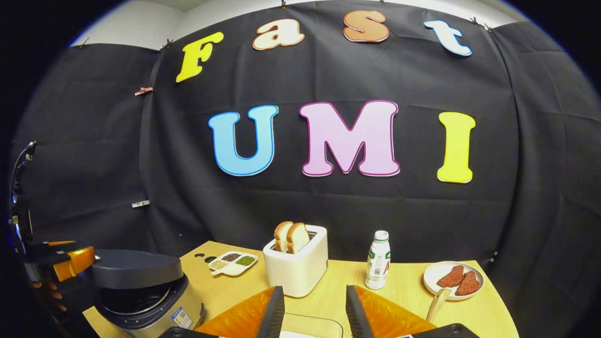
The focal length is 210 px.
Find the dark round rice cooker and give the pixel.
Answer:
(142, 291)

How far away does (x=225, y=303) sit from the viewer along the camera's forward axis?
426 millimetres

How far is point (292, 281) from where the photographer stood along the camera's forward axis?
466 mm

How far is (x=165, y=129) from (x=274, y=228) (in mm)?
853

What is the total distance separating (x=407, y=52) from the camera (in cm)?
67.8

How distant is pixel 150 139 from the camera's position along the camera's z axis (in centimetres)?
98.1

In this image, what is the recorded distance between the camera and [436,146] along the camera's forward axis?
2.178 feet

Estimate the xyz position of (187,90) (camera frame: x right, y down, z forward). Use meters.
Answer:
(-0.603, -0.495, 0.926)

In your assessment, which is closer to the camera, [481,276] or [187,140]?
[481,276]

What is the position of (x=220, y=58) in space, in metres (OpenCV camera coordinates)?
(-0.412, -0.656, 0.869)

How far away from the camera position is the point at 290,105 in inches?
32.06

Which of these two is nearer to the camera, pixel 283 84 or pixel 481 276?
pixel 481 276

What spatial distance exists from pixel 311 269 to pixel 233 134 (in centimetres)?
67.2

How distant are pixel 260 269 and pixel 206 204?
1.534 ft

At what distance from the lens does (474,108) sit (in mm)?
603

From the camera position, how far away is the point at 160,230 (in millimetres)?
1004

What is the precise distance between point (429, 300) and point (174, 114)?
139.3 cm
